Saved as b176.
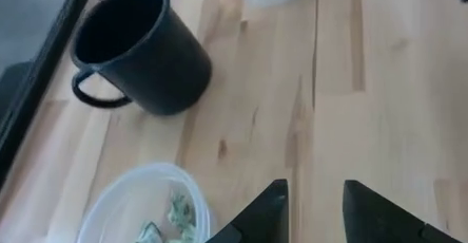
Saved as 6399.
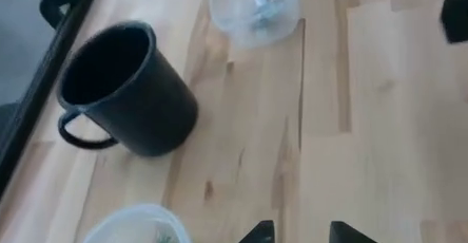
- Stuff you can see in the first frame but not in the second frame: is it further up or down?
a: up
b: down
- b
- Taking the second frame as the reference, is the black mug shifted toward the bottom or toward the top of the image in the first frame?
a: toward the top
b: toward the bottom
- a
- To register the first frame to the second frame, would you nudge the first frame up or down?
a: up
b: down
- b
